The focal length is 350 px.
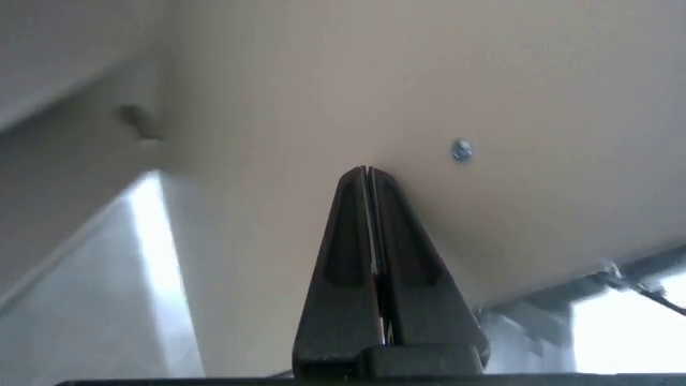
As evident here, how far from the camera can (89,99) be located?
532 millimetres

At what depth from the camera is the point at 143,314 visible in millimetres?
631

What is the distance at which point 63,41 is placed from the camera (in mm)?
375

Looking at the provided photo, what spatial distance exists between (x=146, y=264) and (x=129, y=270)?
0.03 metres

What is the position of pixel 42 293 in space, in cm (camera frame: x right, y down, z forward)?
(-50.3, 16.2, 58.2)

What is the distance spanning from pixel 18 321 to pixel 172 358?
23.9 cm

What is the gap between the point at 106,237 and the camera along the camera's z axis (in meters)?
0.67

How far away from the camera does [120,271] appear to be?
648 millimetres

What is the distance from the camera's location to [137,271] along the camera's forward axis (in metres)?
0.66

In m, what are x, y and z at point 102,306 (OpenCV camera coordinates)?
(-0.421, 0.192, 0.609)

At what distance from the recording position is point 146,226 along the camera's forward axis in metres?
0.71

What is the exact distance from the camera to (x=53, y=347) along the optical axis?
0.56 m

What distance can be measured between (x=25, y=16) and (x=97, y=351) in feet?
1.64

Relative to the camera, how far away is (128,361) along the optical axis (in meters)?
0.59

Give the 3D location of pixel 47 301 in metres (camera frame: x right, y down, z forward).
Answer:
(-0.492, 0.175, 0.579)
